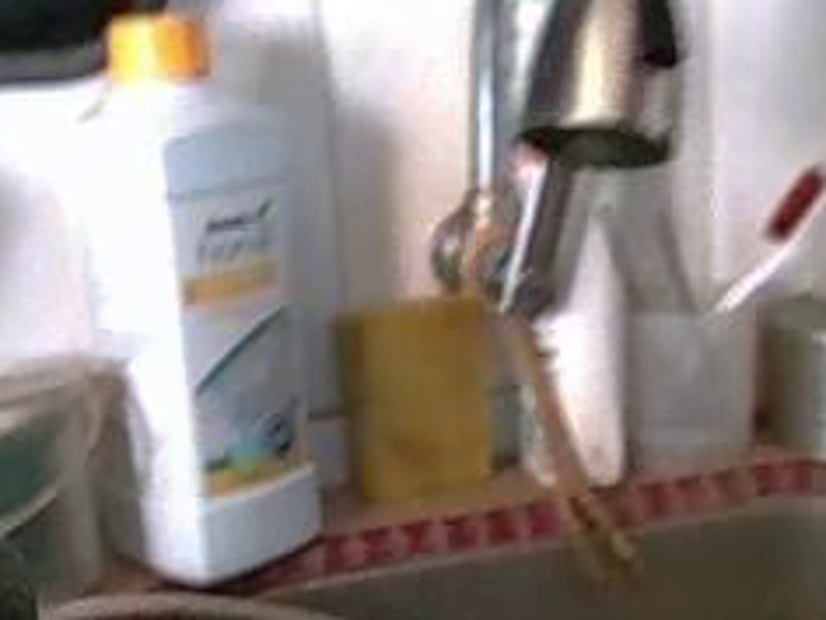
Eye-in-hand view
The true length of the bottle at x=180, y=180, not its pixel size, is 222 millimetres.
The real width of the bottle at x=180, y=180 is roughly 75 millimetres.
